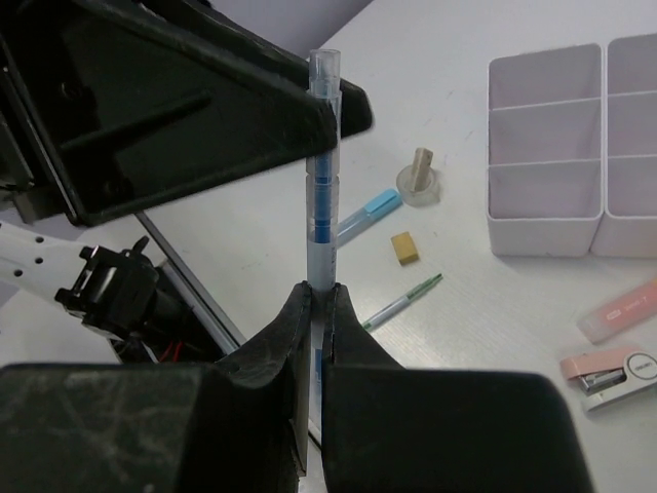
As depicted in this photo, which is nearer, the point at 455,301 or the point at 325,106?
the point at 325,106

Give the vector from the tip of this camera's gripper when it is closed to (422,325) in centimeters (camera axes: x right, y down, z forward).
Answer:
(9.3, 6.5, 26.6)

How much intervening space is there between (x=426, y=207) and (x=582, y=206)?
0.536ft

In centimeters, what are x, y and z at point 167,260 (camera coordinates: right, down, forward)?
(-24.8, 2.4, 58.6)

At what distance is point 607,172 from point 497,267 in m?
0.133

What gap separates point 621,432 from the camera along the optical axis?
1.038ft

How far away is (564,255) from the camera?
39.6 centimetres

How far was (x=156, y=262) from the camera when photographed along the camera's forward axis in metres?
0.589

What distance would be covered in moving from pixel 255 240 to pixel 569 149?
387 mm

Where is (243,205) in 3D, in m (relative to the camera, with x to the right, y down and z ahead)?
(-0.138, -0.055, 0.593)

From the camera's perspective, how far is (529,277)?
15.83 inches

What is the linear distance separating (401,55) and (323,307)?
0.630 m

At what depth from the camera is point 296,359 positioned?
8.3 cm

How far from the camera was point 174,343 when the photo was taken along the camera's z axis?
0.491 m

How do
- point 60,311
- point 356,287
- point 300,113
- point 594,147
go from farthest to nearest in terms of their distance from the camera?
point 60,311, point 356,287, point 594,147, point 300,113

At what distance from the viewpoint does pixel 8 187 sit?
0.125 metres

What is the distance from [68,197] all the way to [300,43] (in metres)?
0.750

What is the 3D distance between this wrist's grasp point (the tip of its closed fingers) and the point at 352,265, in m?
0.331

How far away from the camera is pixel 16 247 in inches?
14.72

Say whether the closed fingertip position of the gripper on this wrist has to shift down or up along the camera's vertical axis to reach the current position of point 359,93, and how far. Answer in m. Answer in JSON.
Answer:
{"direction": "up", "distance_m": 0.064}

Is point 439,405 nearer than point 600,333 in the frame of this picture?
Yes

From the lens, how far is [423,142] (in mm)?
540

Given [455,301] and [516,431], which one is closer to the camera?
[516,431]

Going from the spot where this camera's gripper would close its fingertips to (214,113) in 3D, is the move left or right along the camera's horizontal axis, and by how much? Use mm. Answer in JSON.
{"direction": "left", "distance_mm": 28}

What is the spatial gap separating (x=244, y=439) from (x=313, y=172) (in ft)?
0.260

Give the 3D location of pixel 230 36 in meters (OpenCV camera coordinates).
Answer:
(-0.035, -0.068, 0.131)

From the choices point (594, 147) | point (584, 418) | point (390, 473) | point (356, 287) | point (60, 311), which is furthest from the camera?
point (60, 311)
